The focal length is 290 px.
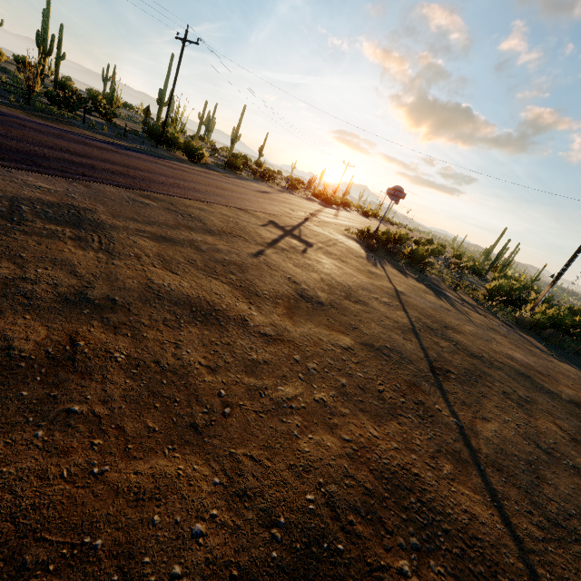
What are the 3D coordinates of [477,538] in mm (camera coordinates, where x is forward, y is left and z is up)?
(3352, -2163, -2865)

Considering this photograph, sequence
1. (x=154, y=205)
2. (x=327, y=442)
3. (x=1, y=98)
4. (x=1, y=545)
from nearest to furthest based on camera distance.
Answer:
(x=1, y=545) < (x=327, y=442) < (x=154, y=205) < (x=1, y=98)

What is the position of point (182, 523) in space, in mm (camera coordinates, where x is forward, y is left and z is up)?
(2295, 850, -1840)

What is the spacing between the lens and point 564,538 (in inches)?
155

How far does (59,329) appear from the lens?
3.31 meters

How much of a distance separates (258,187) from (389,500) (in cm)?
2699

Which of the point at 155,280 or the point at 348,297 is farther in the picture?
the point at 348,297

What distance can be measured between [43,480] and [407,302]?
1118 centimetres

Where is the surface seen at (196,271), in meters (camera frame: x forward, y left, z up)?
(6.11, 1.98, 0.39)

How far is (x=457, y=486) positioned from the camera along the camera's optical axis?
397 cm

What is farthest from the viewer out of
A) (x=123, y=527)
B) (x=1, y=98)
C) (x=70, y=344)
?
(x=1, y=98)

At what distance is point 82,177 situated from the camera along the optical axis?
7980 mm

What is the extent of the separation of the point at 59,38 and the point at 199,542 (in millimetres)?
42138

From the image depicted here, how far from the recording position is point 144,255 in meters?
5.67

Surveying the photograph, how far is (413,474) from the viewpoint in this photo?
3775mm

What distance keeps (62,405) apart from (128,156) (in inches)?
577

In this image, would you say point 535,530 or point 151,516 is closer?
point 151,516

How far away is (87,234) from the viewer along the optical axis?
5422 mm

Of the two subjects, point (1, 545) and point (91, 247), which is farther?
point (91, 247)

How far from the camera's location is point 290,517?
2.69 meters

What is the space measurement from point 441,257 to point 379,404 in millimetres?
53170

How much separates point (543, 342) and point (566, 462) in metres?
13.7

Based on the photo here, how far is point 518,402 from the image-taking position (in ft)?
24.1
